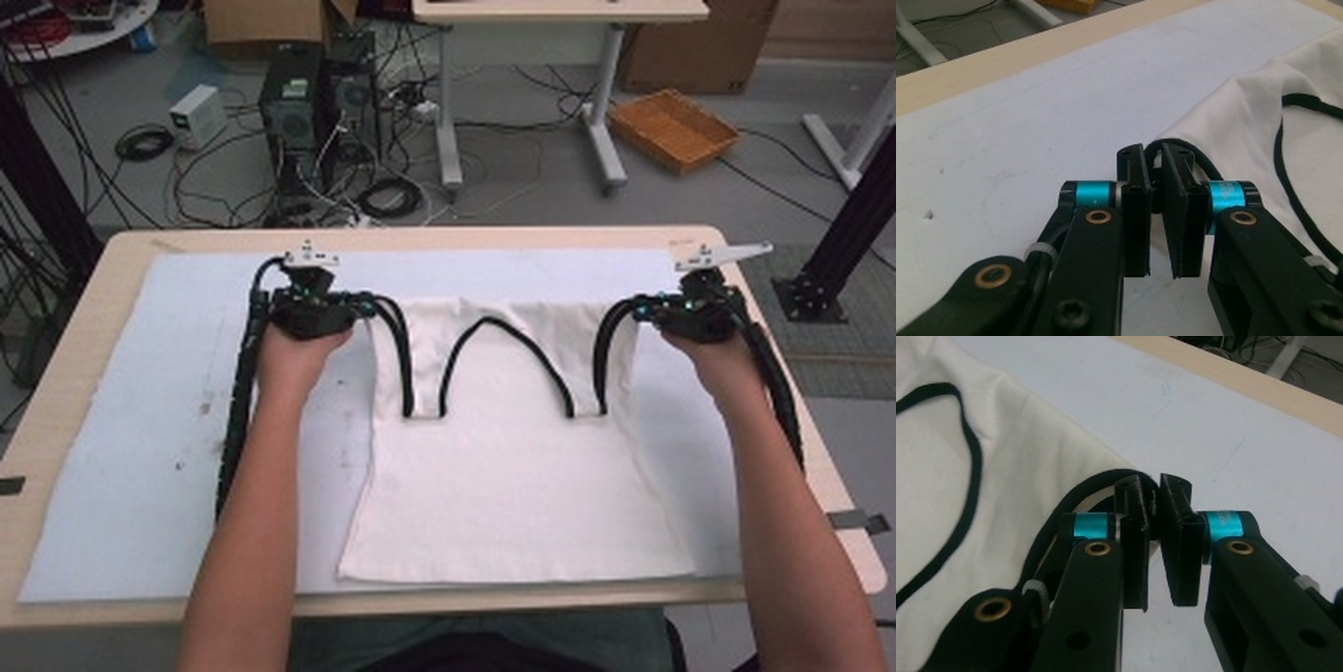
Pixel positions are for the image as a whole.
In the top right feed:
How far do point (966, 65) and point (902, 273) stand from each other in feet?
0.663

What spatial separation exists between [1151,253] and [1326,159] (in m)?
0.169

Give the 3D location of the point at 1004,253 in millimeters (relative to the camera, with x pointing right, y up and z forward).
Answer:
(-64, -48, 170)

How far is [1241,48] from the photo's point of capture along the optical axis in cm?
33.7

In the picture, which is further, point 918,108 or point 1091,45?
point 1091,45

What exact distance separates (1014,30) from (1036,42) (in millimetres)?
1339

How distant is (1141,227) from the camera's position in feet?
0.292

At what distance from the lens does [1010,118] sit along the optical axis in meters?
0.234

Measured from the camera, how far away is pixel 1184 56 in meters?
0.311

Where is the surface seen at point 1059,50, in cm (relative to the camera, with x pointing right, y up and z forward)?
(-6.0, 11.7, 30.5)

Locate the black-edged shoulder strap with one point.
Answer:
[1205, 163]

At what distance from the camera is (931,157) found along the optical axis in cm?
20.6

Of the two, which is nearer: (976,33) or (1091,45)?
(1091,45)

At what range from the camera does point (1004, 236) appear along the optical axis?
176 millimetres

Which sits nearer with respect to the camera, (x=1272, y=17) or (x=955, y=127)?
(x=955, y=127)

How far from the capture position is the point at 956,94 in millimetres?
253

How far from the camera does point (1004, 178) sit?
0.201 meters

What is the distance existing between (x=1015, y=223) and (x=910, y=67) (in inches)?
54.87
